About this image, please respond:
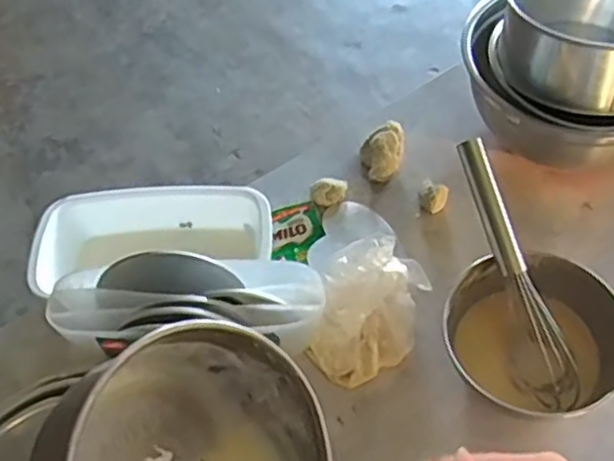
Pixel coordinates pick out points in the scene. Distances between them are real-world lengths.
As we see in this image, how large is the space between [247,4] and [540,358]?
1.74m

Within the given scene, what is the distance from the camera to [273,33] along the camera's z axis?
203.7cm

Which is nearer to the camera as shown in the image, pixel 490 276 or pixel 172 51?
pixel 490 276

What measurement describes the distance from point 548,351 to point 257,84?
1456 millimetres

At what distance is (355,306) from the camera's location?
62.0cm

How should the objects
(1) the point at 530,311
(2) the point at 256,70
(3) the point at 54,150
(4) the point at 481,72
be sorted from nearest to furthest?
(1) the point at 530,311 → (4) the point at 481,72 → (3) the point at 54,150 → (2) the point at 256,70

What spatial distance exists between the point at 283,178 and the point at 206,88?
115.2 cm

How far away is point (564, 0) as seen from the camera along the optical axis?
0.75 m

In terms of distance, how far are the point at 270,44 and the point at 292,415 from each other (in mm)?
1764

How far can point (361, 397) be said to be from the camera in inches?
25.53

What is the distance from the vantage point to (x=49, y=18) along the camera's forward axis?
2040 millimetres

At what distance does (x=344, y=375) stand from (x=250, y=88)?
1.38 meters

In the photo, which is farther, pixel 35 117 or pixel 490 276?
pixel 35 117

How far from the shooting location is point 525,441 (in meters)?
0.60

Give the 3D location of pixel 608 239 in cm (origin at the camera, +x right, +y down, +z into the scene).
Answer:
(32.3, 1.0, 74.3)

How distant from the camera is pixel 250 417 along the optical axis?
0.39m

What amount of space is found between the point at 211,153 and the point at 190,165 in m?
0.07

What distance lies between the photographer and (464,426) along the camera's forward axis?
24.39 inches

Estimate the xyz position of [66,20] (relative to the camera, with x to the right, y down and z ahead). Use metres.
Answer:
(-0.680, -0.597, 2.040)

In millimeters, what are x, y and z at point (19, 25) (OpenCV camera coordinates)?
(-805, -572, 2018)

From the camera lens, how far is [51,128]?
1.81 metres

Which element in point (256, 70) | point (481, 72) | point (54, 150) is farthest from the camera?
point (256, 70)

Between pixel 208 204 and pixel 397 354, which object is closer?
pixel 397 354
